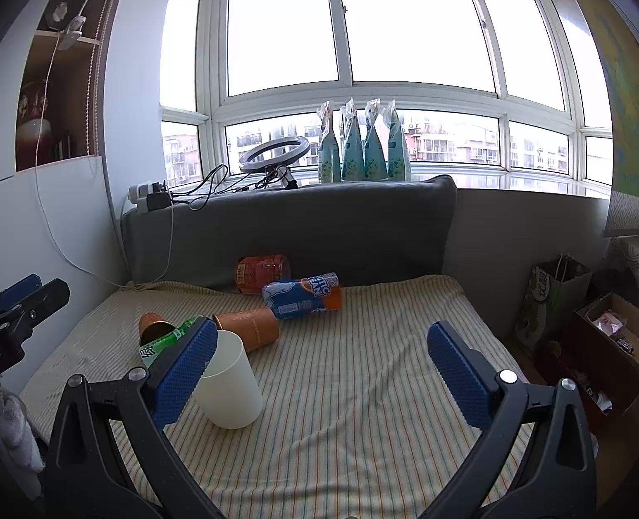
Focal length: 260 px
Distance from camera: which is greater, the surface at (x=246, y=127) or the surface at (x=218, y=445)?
surface at (x=246, y=127)

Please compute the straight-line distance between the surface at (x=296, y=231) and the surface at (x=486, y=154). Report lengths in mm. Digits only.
1241

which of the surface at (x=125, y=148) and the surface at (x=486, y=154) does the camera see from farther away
surface at (x=486, y=154)

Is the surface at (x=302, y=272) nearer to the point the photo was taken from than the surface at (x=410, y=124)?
yes

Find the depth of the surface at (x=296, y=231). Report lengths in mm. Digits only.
505

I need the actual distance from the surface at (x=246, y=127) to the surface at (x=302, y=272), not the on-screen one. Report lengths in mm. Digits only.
1015

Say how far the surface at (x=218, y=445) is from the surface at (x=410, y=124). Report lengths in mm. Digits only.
1365

